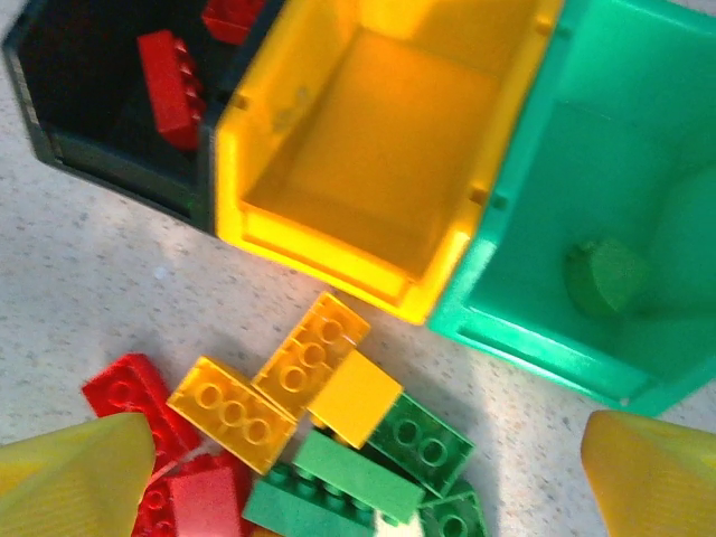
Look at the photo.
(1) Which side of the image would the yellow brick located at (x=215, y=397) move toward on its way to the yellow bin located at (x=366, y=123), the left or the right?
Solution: Right
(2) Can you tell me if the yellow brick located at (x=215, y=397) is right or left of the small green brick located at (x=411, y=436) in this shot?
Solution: Left
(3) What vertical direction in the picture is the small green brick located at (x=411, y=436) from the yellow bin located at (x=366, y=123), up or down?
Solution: Down
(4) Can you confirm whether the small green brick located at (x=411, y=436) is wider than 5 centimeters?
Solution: No
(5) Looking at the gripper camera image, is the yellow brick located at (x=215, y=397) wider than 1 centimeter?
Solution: Yes
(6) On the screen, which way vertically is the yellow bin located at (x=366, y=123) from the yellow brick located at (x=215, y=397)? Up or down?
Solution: Up
